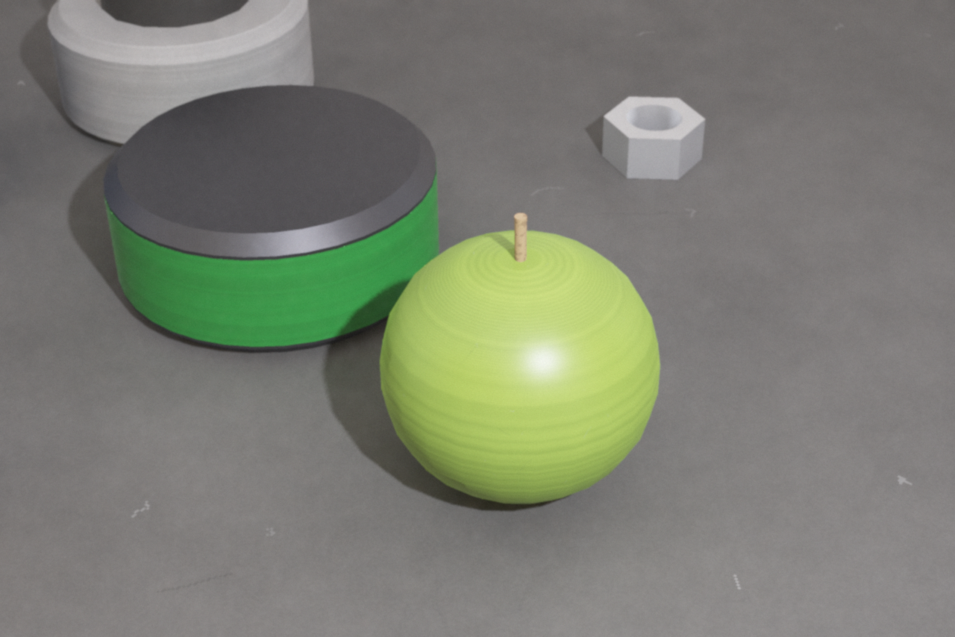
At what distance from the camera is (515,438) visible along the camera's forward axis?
303 millimetres

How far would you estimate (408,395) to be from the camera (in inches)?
12.25

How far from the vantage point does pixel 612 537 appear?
0.325 metres

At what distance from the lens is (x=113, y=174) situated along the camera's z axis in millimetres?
386

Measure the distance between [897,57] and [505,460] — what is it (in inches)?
10.70

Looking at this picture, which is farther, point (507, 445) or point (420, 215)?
point (420, 215)

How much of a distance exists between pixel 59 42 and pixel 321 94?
0.093 m

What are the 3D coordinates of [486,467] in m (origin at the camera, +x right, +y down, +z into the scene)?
(0.002, 0.030, 0.308)

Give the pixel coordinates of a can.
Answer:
[272, 216]

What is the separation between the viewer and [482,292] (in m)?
0.306

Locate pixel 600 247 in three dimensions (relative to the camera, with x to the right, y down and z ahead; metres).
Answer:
(0.034, -0.019, 0.418)

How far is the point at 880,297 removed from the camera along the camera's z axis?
39.7 centimetres

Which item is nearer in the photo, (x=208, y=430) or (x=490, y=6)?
(x=208, y=430)

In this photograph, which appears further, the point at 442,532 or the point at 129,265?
the point at 129,265

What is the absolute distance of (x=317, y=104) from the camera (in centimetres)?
41.3

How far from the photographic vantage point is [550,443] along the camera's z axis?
30.4 centimetres

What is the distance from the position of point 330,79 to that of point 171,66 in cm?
7.2

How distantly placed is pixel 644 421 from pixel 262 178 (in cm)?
12.2
